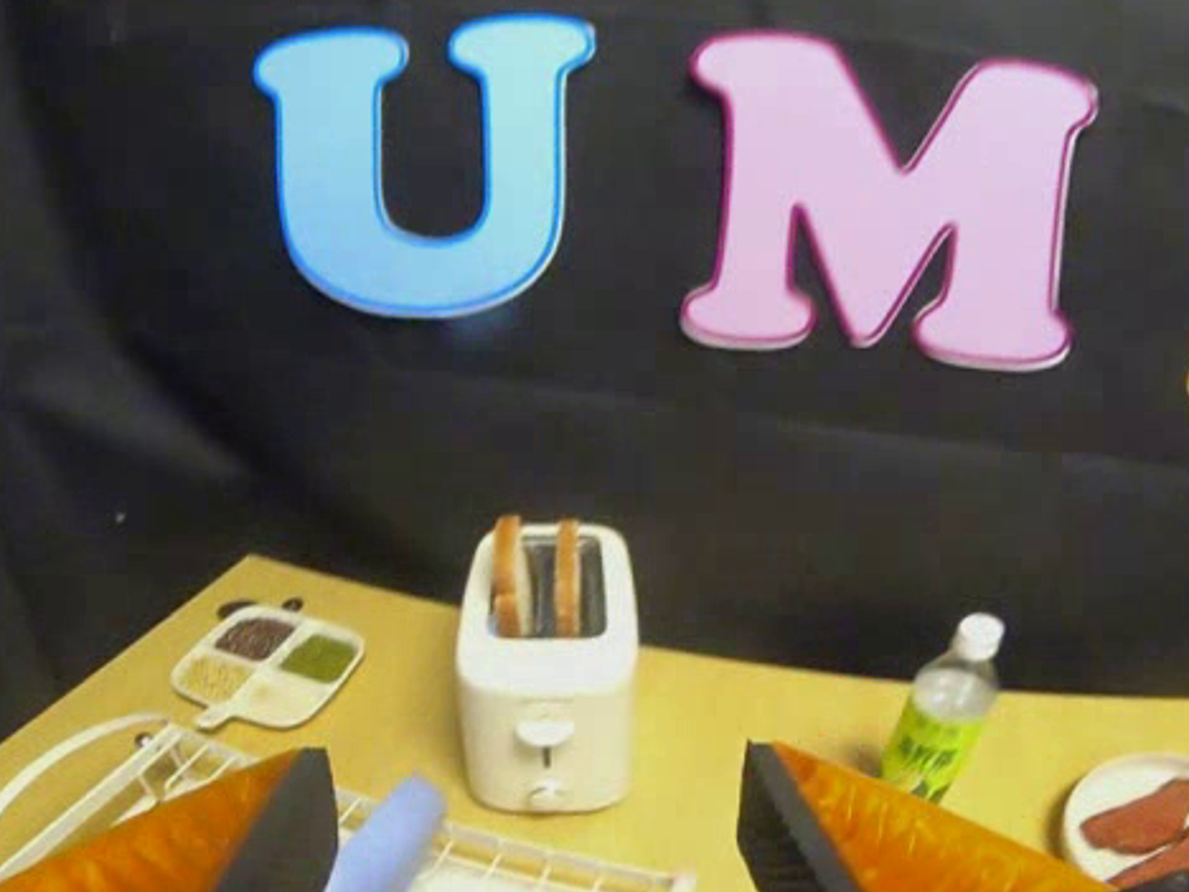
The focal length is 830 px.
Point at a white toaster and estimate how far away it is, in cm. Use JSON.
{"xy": [550, 679], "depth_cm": 49.7}
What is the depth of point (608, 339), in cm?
74.9
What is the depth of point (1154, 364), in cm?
61.4
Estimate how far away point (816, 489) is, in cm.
74.8
